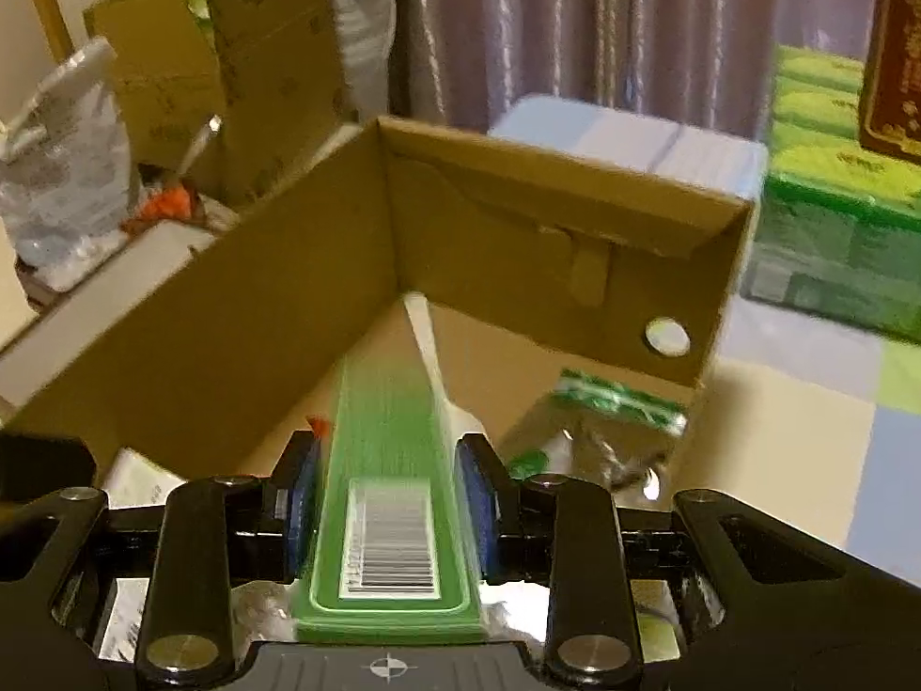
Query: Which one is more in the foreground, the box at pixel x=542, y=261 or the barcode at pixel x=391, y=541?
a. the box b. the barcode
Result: b.
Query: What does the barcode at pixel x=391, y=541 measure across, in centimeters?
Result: 1.4 centimetres
